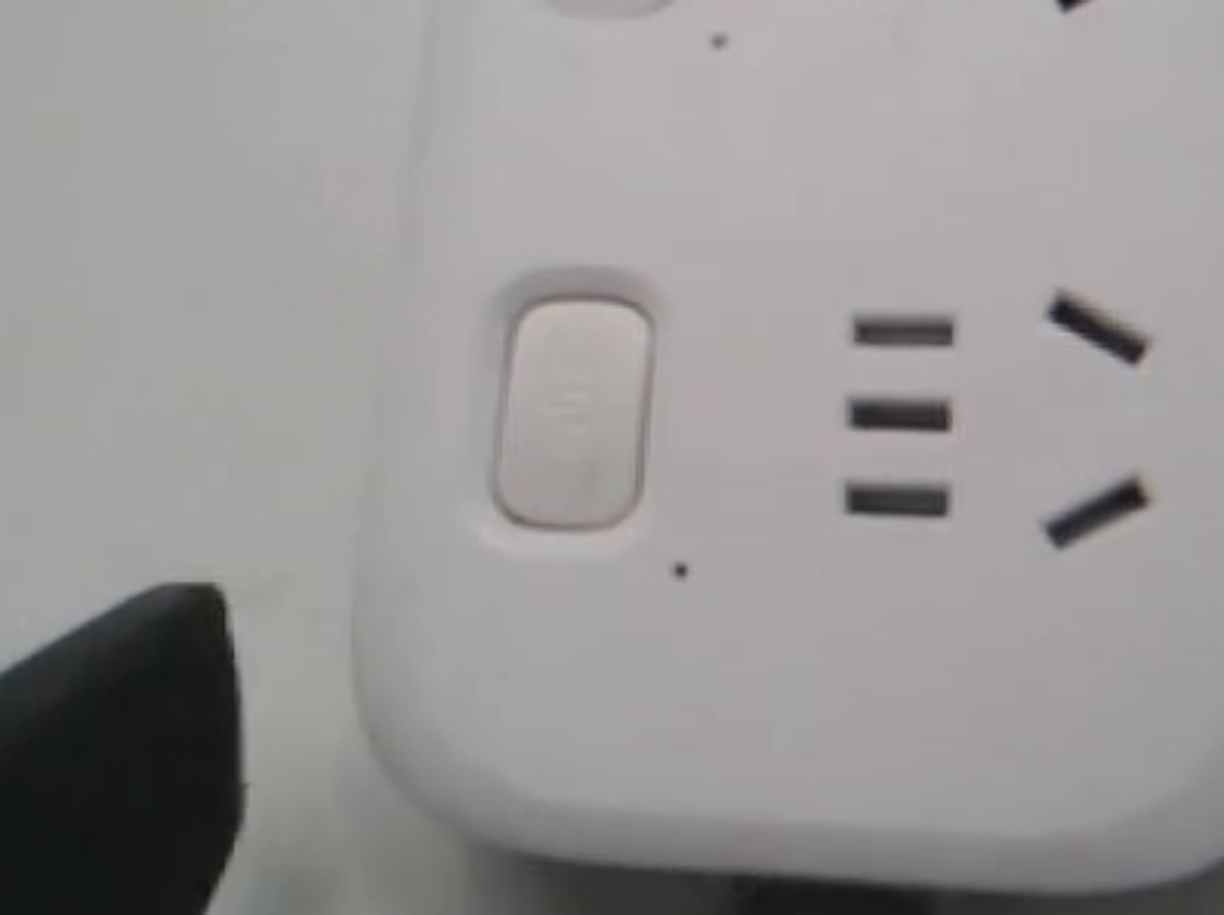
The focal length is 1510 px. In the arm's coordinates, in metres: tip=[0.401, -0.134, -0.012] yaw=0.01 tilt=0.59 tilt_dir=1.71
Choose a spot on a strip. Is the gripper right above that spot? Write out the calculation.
Strip: at (852, 630)
Spot straight below the gripper: (835, 748)
Offset right in the picture: about 0.002 m
Offset up in the picture: about 0.008 m
Picture right, in the arm's axes = (cos(yaw), sin(yaw)) = (cos(0.01), sin(0.01)) = (1.000, 0.010)
Picture up, in the arm's axes = (-sin(yaw), cos(yaw)) = (-0.010, 1.000)
Move = offset right * picture right + offset up * picture up = 0.002 * (1.000, 0.010) + 0.008 * (-0.010, 1.000) = (0.002, 0.008) m
Target = tip + move = (0.401, -0.134) + (0.002, 0.008) = (0.403, -0.126) m
Distance to move = sqrt(0.002^2 + 0.008^2) = 0.008 m
Lined up (within 0.02 m)? 0.008 < 0.02, so yes
